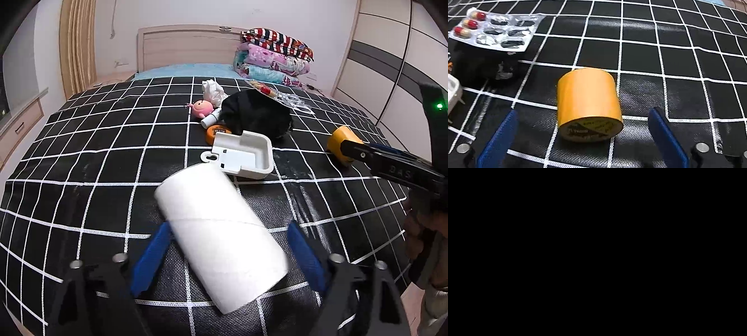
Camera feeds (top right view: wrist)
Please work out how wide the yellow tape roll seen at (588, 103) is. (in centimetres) approx. 4.3 centimetres
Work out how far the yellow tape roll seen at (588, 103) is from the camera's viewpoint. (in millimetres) approx. 113 millimetres
